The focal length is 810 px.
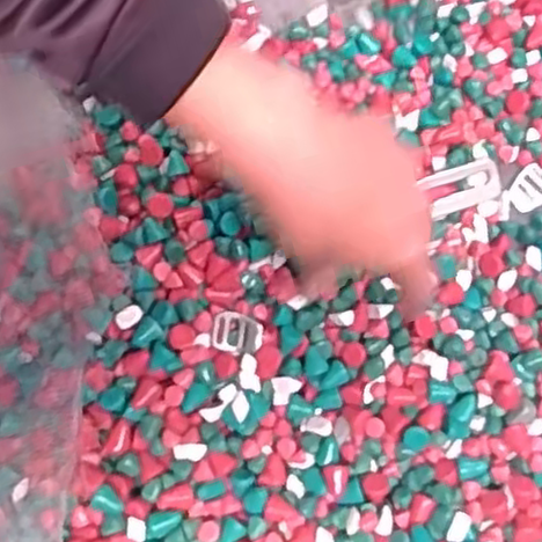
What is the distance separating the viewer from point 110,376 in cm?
46.6

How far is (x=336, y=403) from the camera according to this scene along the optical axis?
1.546 ft

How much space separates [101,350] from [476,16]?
0.996ft

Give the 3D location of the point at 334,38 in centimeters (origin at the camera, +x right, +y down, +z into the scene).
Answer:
(4.0, -14.7, 49.8)

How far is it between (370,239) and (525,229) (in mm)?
189

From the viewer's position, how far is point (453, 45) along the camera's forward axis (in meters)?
0.489

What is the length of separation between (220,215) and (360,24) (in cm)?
15.5

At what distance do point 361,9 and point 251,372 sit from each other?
23.8 cm

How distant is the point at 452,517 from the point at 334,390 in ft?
0.302

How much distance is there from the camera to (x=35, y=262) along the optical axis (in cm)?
47.8

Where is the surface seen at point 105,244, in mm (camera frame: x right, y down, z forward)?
(-95, -16, 479)

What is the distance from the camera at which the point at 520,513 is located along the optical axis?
1.421 feet

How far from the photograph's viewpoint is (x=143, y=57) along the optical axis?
274mm

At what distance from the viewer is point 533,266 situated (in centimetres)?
46.8

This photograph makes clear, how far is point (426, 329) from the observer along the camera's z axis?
1.521ft

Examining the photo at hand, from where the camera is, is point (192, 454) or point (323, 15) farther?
point (323, 15)

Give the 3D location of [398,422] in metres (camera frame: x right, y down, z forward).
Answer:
(0.072, 0.084, 0.458)

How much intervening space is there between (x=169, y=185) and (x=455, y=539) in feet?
0.828

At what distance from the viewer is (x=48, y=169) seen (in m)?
0.483
